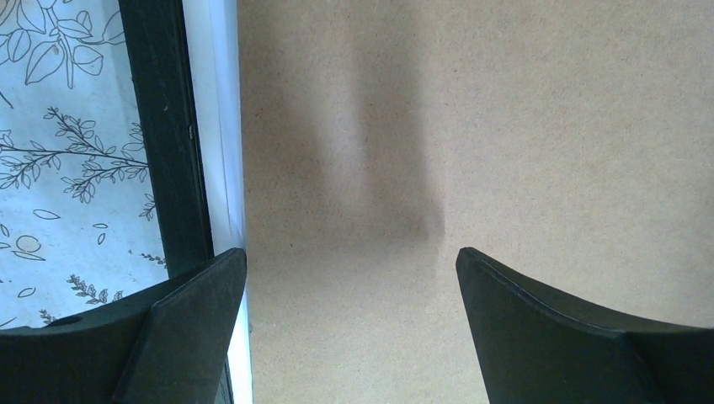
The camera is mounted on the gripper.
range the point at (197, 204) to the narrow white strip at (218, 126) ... 3 cm
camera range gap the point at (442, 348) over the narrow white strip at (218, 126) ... 7 cm
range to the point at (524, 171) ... 17 cm
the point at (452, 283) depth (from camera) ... 19 cm
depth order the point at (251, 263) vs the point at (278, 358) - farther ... The point at (278, 358)
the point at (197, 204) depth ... 14 cm
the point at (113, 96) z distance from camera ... 13 cm
